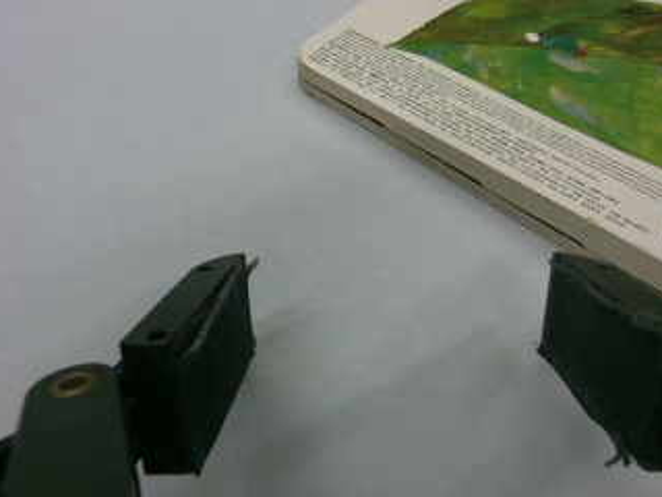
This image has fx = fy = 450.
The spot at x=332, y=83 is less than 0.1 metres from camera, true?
no
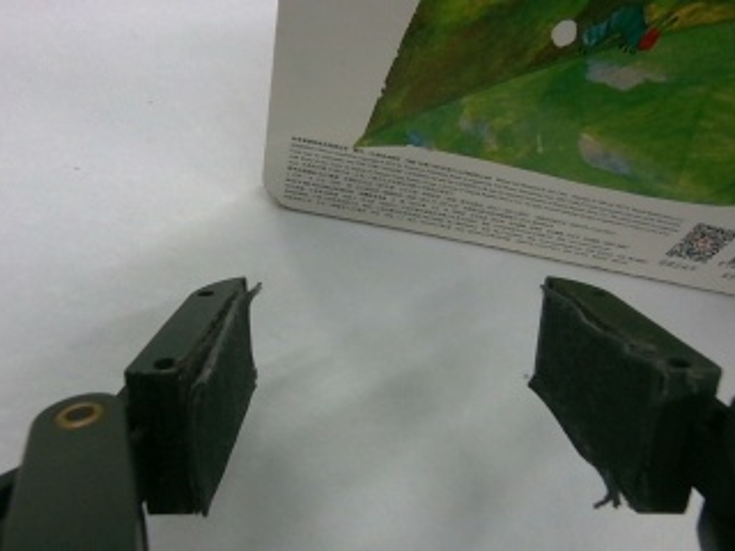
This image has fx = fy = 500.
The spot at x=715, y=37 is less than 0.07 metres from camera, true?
no
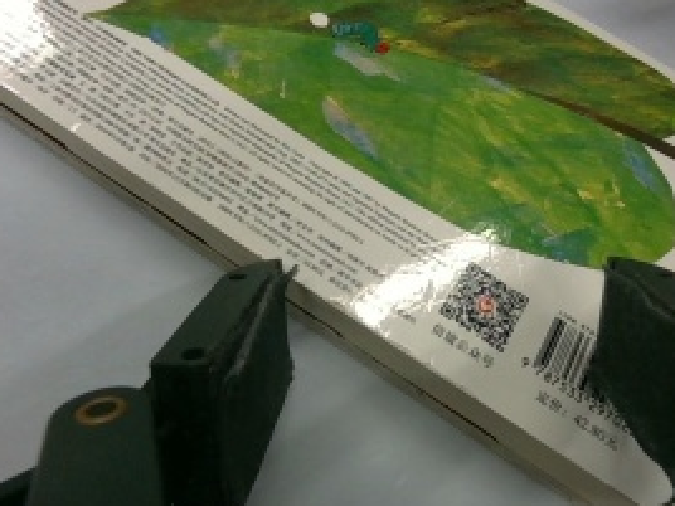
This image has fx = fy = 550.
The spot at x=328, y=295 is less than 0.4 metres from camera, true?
yes
